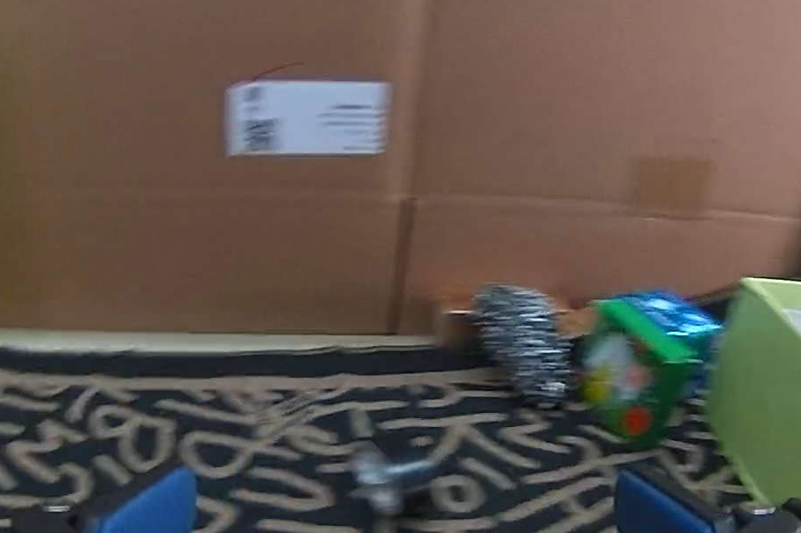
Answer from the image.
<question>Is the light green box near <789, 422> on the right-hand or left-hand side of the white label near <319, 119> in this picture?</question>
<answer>right</answer>
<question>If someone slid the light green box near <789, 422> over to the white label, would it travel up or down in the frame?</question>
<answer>up</answer>
